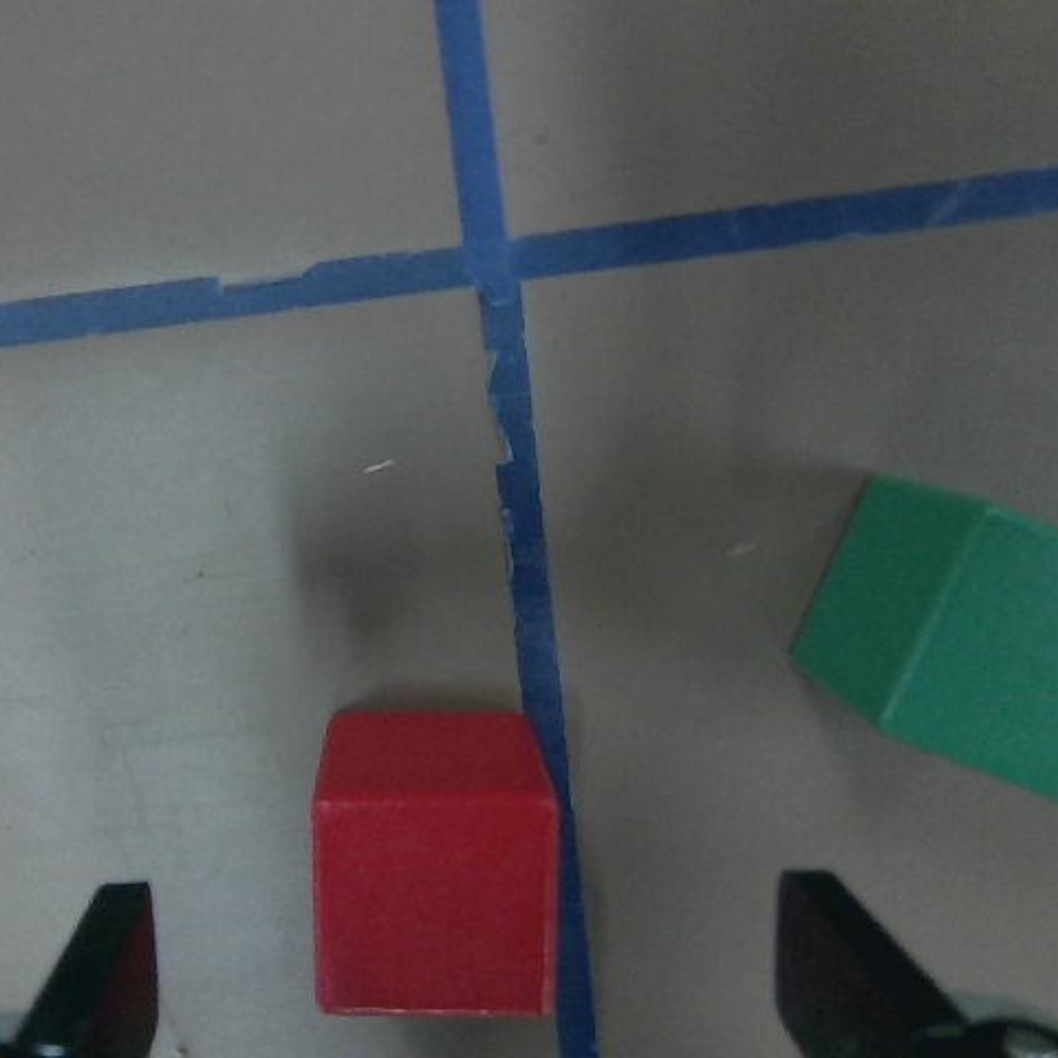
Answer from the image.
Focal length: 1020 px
As the camera sees it, on which side, right or left, is the green block at column 942, row 616 free to be touched without a sideways swipe also catching the red block at column 433, row 803?
Answer:
Right
Which way does the red block at column 433, row 803 slide in the picture if it's pulled away from the green block at column 942, row 616, left or right?
Answer:
Left
Reading the picture as a north-up map, is the red block at column 433, row 803 further south than the green block at column 942, row 616?
Answer:
Yes
With y measured upward from the image's bottom edge, is the y of the green block at column 942, row 616 greater than the y of the red block at column 433, row 803?
Answer:
Yes
